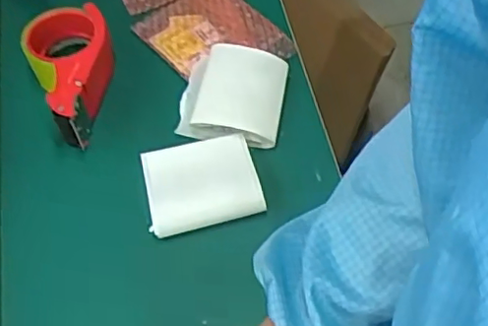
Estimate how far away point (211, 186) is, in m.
0.651
